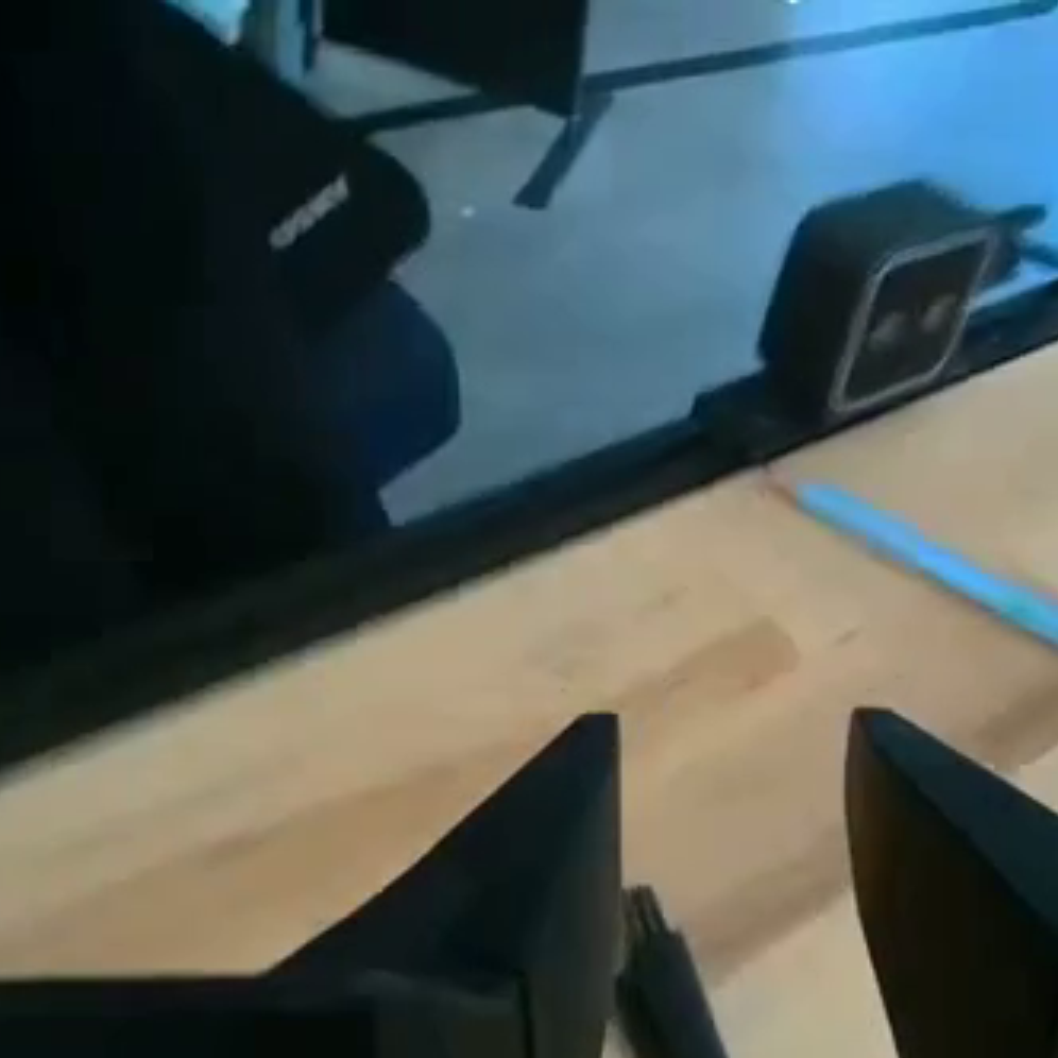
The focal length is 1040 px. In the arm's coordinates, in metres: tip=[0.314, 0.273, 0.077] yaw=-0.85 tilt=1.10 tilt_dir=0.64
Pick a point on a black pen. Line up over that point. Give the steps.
Black pen: pixel (680, 1037)
Where the gripper would land: (613, 1023)
Gap right in the image ≈ 0.011 m
Gap up in the image ≈ -0.003 m
Image right, in the arm's axes = (cos(yaw), sin(yaw)) = (cos(-0.85), sin(-0.85)) = (0.660, -0.751)
Image up, in the arm's axes = (-sin(yaw), cos(yaw)) = (0.751, 0.660)
Move = gap right × image right + gap up × image up = 0.011 × (0.660, -0.751) + (-0.003) × (0.751, 0.660) = (0.005, -0.010) m
Target = tip + move = (0.314, 0.273) + (0.005, -0.010) = (0.319, 0.263) m
Distance to move = √(0.005² + (-0.010)²) = 0.011 m
Lined up before the move (within 0.02 m)? 0.011 < 0.02, so yes
